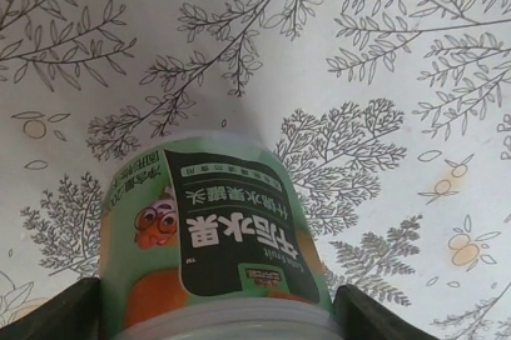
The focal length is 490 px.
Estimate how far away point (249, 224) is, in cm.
12.6
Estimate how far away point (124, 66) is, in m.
0.16
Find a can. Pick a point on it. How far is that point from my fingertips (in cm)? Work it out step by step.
Where the fingertips would meet: at (213, 287), depth ≈ 14.9 cm
Can: at (221, 335), depth ≈ 10.7 cm
Ahead = object depth - fingertip depth = 10.7 - 14.9 = -4.2 cm
Right of the fingertips ≈ 0.3 cm
Down from the fingertips ≈ 0.5 cm
Straight-line distance = √(ahead² + right² + down²) = √((-4.2)² + 0.3² + 0.5²) = 4.2 cm
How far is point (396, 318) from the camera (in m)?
0.11
